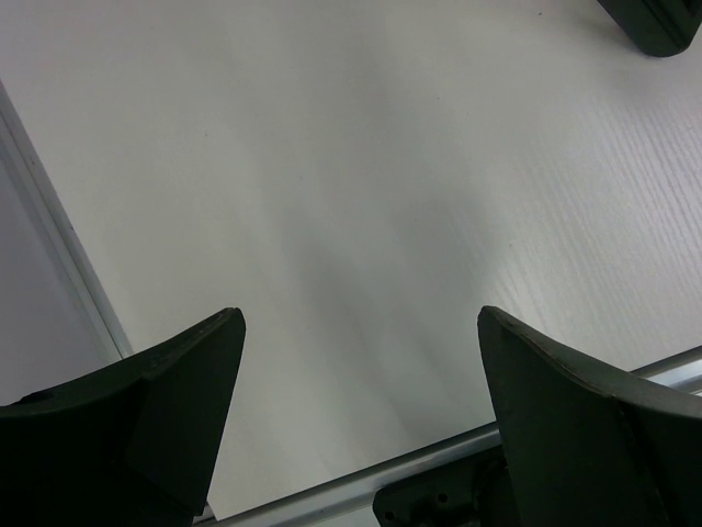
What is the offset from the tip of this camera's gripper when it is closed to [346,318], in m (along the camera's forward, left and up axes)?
(0.143, 0.008, -0.018)

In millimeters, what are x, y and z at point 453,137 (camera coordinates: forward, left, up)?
(265, -60, 78)

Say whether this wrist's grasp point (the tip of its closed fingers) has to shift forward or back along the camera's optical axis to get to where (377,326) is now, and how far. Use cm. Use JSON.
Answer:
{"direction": "forward", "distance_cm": 13.9}

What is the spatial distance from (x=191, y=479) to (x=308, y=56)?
0.845 feet

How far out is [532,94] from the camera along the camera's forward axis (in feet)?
0.831

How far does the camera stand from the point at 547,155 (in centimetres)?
25.5

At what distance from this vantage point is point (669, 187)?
0.242m

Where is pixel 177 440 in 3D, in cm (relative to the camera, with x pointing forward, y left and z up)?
(9.8, 4.1, -4.1)

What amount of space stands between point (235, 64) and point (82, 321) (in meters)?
0.256

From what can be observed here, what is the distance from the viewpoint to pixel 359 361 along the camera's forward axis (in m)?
0.294

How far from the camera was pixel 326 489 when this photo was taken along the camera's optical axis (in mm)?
309

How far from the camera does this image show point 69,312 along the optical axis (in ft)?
1.233

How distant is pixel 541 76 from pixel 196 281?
26.6cm

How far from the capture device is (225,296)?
12.23 inches

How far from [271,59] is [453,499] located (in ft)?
1.045

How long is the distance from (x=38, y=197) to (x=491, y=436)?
1.346ft

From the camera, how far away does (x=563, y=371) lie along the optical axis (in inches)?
3.44

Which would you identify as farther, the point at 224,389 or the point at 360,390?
the point at 360,390

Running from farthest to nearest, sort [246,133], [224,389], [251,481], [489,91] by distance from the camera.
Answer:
[251,481]
[246,133]
[489,91]
[224,389]

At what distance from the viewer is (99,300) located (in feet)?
1.162

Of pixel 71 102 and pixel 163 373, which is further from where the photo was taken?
pixel 71 102

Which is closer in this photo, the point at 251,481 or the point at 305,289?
the point at 305,289

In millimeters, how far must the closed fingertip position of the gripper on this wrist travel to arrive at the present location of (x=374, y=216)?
142

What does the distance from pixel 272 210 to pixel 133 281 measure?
0.128 meters

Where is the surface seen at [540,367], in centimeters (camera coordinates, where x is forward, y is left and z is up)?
(9.7, -4.2, -2.3)

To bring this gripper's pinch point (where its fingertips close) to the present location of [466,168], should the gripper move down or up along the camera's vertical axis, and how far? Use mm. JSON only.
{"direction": "up", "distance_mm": 78}

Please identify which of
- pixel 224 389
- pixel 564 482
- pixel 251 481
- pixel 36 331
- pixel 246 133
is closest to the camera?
pixel 564 482
